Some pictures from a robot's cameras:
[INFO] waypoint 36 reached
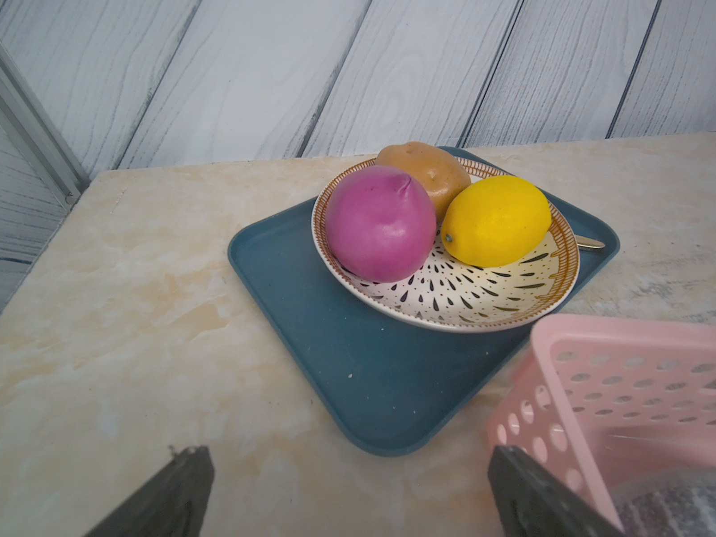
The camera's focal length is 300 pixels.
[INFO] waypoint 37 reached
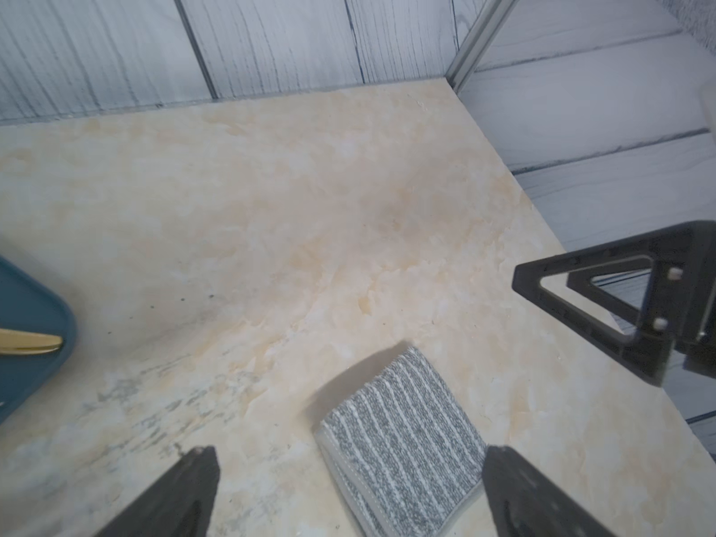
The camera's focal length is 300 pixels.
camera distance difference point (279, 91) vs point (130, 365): 8 inches
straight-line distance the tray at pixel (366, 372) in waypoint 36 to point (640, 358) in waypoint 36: 5 inches
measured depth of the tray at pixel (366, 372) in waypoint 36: 8 inches
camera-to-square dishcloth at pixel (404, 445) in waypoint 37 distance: 10 inches
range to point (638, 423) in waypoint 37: 16 inches
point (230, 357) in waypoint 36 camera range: 8 inches
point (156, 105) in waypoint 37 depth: 13 inches
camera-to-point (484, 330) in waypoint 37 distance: 14 inches
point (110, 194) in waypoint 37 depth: 10 inches
